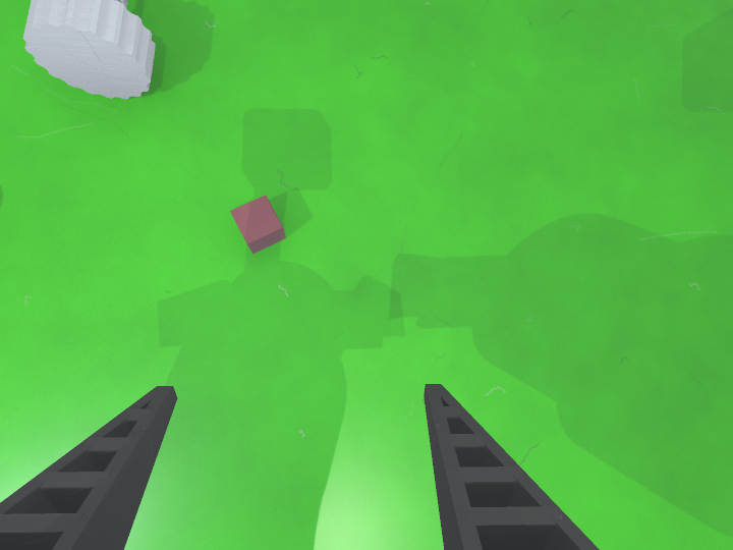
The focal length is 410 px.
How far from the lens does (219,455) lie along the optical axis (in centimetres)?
18.1

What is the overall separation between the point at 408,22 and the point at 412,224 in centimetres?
12.4

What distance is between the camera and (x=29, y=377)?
17.9cm

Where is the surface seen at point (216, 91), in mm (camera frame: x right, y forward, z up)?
(-80, 216, 97)

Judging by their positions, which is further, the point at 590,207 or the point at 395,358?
the point at 590,207

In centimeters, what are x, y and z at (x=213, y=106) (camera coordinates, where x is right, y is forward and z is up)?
(-8.1, 21.4, 8.9)

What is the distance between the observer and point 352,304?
202 millimetres

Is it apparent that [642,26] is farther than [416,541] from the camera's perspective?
Yes

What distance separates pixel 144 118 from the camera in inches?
8.20

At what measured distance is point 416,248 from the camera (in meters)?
0.212

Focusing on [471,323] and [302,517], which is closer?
[302,517]

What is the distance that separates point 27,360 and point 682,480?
1.035ft

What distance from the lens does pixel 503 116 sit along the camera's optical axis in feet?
0.768

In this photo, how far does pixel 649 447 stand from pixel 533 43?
0.770ft

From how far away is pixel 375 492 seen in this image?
0.186 m

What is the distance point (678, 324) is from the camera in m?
0.221

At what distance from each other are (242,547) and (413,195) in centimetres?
18.3
